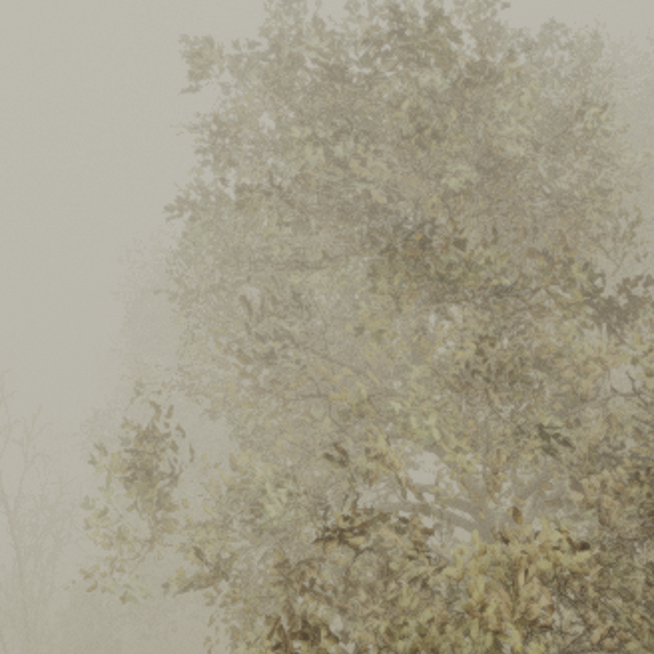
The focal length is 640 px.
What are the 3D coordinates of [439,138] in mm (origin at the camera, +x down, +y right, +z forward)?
(-2066, 1223, 6607)

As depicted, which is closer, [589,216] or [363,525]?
[363,525]

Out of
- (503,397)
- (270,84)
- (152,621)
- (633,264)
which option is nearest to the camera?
(270,84)

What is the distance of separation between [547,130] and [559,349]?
3989mm

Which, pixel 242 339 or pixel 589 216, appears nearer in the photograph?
pixel 589 216

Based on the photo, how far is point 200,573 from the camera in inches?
303

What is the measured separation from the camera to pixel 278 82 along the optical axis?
26.5ft

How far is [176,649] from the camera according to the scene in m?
22.7

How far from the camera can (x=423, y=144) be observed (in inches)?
273

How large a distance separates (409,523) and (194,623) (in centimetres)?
2158

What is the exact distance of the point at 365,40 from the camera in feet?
19.8

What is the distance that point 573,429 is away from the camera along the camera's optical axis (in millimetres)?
7182

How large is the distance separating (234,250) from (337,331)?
3.48 metres

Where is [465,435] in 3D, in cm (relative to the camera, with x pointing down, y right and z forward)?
(97, 134, 639)

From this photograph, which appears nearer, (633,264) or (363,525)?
(363,525)

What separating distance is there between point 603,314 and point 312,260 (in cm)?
361

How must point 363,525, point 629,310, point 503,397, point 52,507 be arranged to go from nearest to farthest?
point 363,525 → point 629,310 → point 503,397 → point 52,507

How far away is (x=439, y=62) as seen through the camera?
254 inches

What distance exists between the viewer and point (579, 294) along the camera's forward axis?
6854 mm

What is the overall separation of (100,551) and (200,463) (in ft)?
81.8

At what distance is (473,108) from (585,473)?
14.6 feet

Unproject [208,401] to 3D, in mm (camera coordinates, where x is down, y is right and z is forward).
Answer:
(2758, -4821, 27226)

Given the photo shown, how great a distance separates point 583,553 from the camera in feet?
17.0
